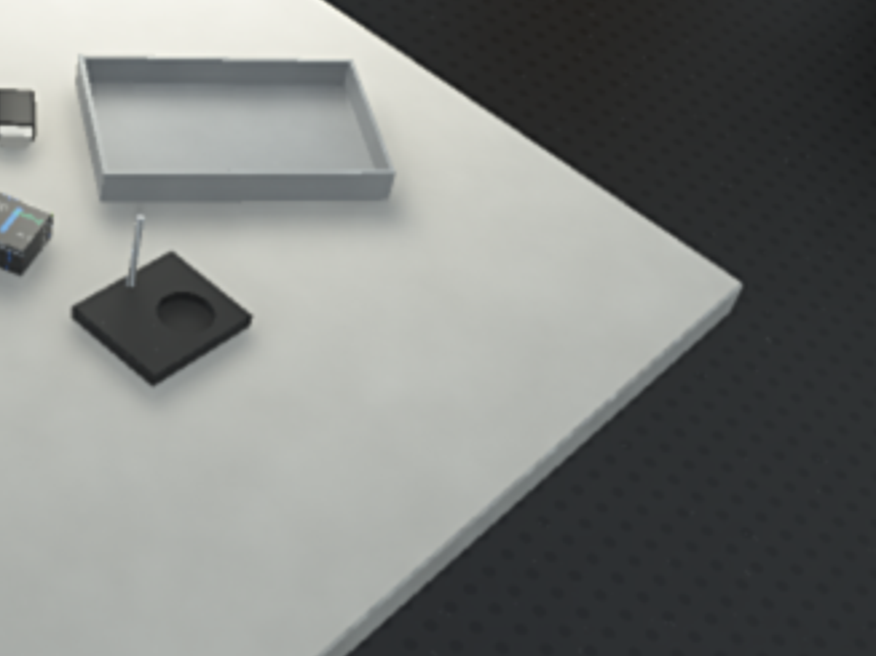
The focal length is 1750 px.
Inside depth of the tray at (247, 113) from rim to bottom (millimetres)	21
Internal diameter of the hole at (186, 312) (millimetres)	36
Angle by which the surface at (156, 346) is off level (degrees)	0
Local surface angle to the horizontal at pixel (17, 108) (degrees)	1
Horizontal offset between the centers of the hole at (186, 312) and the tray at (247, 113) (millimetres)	182
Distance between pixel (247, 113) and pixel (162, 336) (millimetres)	236
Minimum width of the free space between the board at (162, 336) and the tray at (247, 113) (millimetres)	55
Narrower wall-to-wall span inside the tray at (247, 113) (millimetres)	116
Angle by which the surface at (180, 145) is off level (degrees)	0
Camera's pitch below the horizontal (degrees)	43
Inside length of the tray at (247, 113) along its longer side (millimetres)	189
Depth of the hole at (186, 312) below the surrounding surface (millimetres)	7
